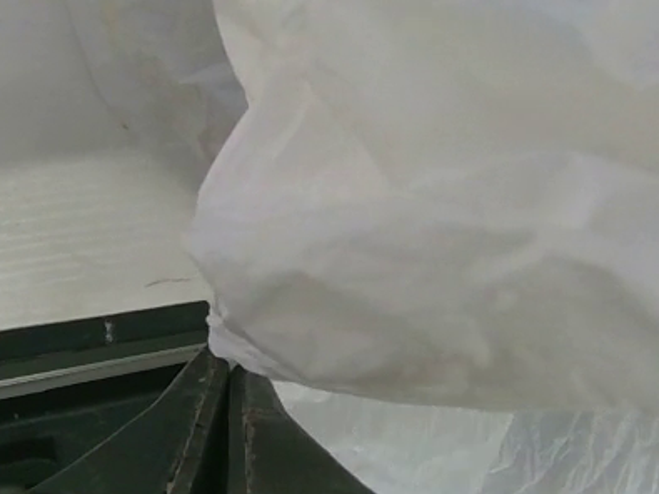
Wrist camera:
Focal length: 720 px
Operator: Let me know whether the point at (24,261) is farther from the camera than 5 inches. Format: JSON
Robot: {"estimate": true}
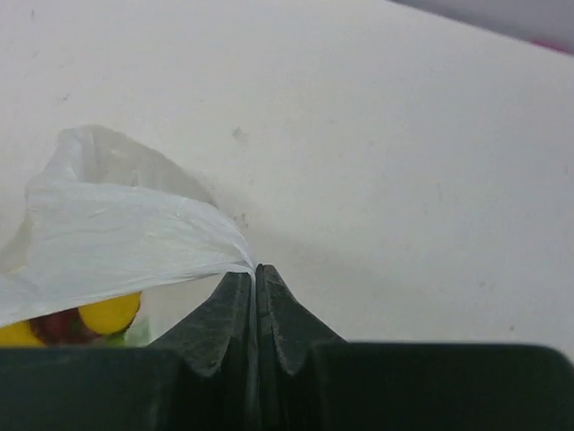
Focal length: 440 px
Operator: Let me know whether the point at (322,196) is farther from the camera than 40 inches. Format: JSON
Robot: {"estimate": false}
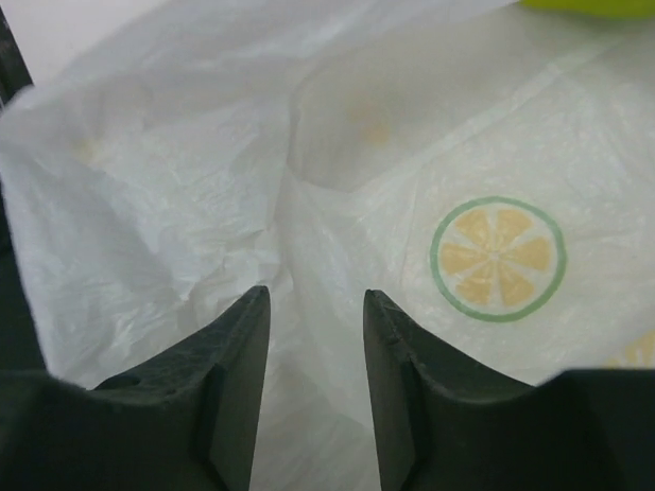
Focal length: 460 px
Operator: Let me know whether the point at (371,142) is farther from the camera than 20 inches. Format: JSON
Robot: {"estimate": false}
